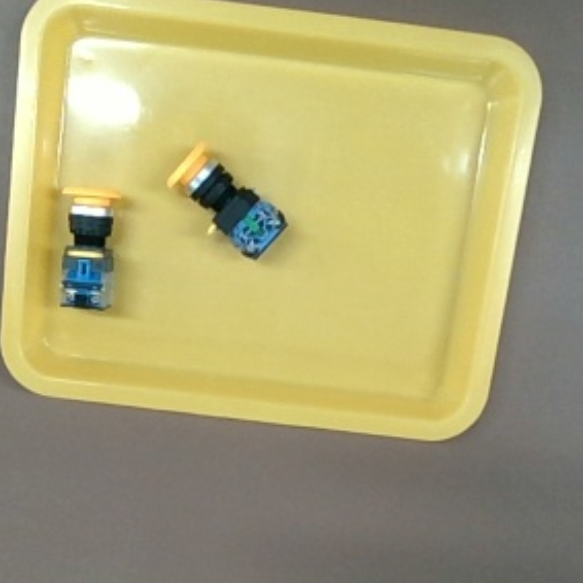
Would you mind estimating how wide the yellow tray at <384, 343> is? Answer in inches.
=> Roughly 13.3in
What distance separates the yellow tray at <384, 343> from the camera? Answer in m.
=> Roughly 0.565m
